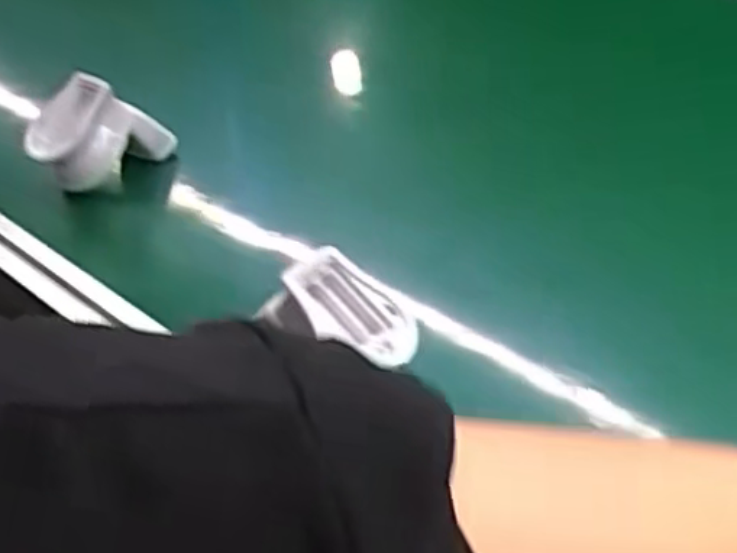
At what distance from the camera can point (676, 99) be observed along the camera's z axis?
121.6cm

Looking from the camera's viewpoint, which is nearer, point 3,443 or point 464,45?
point 3,443

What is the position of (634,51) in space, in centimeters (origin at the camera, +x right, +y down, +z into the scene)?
(37.9, -32.0, 122.7)

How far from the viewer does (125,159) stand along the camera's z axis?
82.7 cm

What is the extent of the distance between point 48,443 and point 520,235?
1950 mm

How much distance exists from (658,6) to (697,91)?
151 millimetres

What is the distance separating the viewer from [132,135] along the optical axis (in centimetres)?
79.8

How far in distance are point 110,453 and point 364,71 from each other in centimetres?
180.3

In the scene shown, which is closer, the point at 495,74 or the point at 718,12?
the point at 718,12

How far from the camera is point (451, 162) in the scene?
1.908 meters

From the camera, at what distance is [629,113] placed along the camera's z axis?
1.329m

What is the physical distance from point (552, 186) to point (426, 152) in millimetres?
309

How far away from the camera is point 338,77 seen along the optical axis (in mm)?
2003

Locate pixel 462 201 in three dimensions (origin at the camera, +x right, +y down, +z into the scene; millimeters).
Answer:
(217, -172, 2010)

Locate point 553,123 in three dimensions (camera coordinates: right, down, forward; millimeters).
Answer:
(335, -276, 1568)

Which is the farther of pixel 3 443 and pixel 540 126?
pixel 540 126

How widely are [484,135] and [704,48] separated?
66.7 cm

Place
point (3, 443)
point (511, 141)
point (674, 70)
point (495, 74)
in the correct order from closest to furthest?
point (3, 443)
point (674, 70)
point (495, 74)
point (511, 141)

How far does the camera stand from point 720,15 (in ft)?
3.437

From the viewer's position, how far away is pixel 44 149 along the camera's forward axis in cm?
75.0

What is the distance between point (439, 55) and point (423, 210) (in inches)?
21.35

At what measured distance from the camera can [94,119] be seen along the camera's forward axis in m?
0.772

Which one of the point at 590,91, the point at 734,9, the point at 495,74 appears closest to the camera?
the point at 734,9
